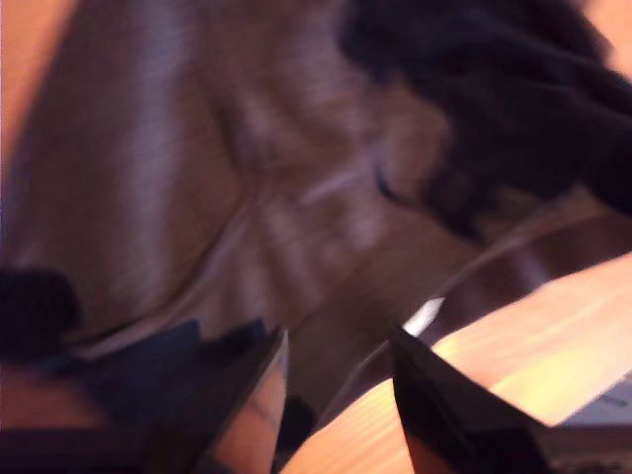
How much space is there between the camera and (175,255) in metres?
0.212

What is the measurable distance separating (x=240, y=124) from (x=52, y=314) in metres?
0.121

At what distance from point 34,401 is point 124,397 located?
0.038m

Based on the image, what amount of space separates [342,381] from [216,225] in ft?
0.334

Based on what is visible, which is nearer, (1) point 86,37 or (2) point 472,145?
(1) point 86,37

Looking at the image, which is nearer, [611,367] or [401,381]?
[401,381]

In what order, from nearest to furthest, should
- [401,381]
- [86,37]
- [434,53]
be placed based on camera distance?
1. [401,381]
2. [86,37]
3. [434,53]

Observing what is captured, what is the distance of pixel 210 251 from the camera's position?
0.217m

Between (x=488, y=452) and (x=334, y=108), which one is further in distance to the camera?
(x=334, y=108)

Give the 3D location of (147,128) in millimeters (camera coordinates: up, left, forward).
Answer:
(54, 82, 205)

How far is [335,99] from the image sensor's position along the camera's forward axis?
0.223 m

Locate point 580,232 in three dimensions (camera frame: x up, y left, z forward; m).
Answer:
(0.008, -0.150, 0.266)

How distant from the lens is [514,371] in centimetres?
26.0

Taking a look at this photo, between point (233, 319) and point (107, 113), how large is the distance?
110mm

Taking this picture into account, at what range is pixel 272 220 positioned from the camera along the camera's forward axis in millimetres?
224

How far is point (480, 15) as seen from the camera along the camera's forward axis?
243mm

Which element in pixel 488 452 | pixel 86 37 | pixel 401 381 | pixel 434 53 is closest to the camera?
pixel 488 452

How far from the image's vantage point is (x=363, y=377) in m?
0.235

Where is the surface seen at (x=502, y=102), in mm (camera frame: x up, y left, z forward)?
(80, -97, 249)

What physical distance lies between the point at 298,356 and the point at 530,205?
15.5 cm

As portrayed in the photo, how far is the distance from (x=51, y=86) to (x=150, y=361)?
0.130 m

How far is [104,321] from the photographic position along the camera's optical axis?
20.6 centimetres

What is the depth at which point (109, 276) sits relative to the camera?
20.5cm
